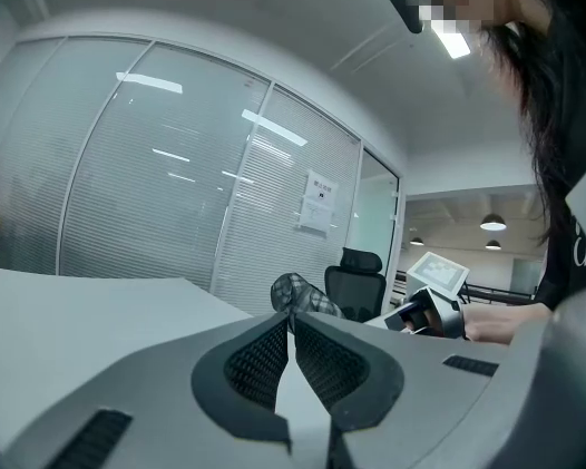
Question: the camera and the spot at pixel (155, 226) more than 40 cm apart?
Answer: Yes.

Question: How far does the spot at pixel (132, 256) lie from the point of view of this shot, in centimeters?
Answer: About 72.5 cm.

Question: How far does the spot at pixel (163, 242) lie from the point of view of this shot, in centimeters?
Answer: About 81.9 cm.

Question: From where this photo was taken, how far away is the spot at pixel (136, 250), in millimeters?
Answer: About 738 mm.

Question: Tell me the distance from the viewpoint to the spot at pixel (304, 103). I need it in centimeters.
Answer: About 123.0 cm.

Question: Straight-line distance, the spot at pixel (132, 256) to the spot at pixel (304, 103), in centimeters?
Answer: About 170.2 cm.

